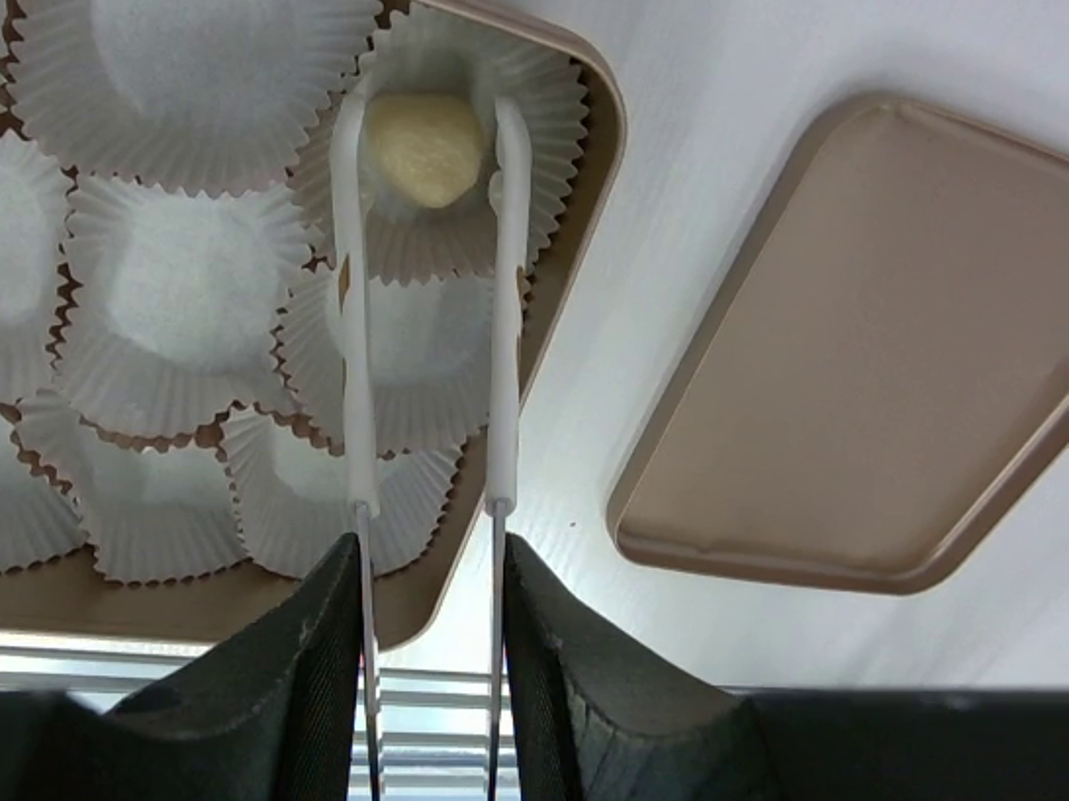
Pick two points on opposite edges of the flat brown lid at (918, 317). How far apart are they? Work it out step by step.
Real span: about 19.5 cm
Opposite edges: (777, 582), (1016, 135)
Apparent span = sqrt((1016 - 777)^2 + (582 - 135)^2) = 507 px
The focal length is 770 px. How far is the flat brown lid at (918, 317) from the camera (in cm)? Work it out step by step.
Depth = focal length * real span / apparent span = 770 * 19.5 / 507 = 29.6 cm
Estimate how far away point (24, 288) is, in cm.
21.4
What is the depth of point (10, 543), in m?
0.235
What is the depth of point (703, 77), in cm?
21.9
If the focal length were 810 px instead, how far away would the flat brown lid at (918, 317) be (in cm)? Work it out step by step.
Depth = focal length * real span / apparent span = 810 * 19.5 / 507 = 31.2 cm
